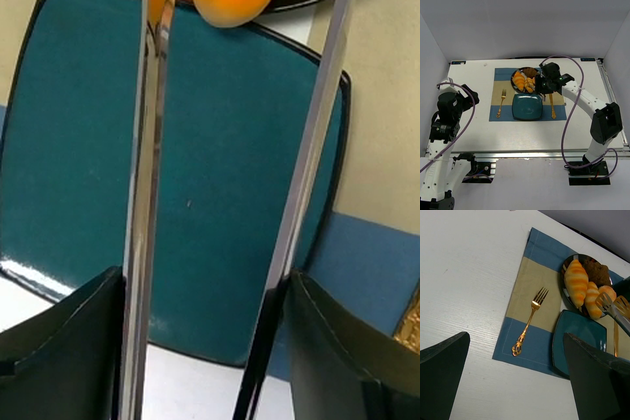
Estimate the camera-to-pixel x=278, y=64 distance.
24.4 centimetres

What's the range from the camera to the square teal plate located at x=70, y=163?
28.9 centimetres

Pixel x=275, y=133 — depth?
25.3 centimetres

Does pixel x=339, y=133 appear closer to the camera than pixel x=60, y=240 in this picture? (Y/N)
Y

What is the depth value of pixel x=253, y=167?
26.3 centimetres

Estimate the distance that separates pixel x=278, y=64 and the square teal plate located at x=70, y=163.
12.7 centimetres

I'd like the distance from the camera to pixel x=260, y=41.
24.4 centimetres

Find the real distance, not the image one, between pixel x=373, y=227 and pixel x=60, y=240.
17.7 centimetres

